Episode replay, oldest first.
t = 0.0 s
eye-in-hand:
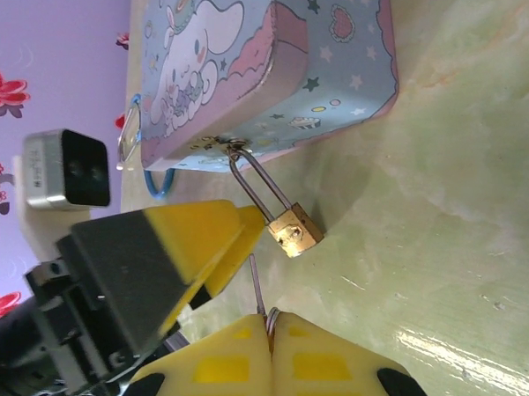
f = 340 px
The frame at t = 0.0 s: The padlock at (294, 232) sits 19.7 centimetres from the camera.
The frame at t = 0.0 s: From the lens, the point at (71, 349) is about 14.3 centimetres away.
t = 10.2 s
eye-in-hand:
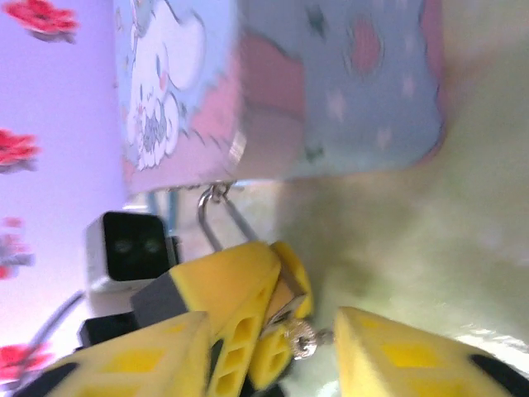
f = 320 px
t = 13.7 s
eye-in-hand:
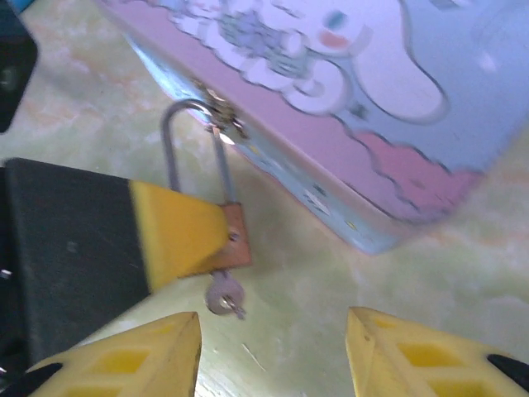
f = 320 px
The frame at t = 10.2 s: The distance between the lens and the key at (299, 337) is 13.7 centimetres.
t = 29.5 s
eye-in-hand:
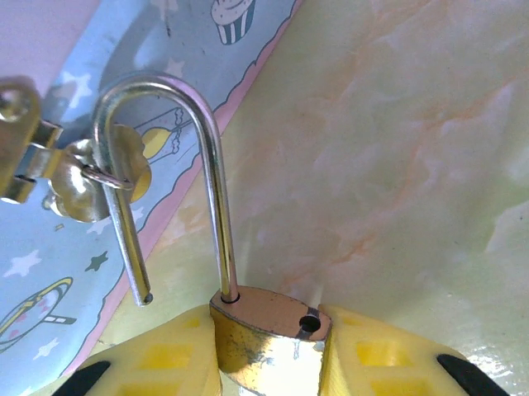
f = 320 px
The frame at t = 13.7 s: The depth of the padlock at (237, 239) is 13.1 centimetres.
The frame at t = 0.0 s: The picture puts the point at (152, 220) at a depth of 13.5 centimetres.
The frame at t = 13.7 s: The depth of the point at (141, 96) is 20.5 centimetres.
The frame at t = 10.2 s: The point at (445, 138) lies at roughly 9.8 centimetres from the camera.
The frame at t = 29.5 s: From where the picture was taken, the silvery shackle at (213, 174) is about 6.9 centimetres away.
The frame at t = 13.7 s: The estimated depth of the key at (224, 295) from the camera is 13.4 centimetres.
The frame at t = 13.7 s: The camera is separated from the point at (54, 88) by 21.6 centimetres.
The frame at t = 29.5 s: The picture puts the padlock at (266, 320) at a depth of 7.7 centimetres.
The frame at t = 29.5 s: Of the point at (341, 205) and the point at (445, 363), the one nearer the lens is the point at (445, 363).
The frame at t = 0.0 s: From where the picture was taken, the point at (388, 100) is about 16.1 centimetres away.
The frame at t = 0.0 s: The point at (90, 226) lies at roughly 13.6 centimetres from the camera.
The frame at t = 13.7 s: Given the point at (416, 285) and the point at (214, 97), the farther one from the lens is the point at (416, 285).
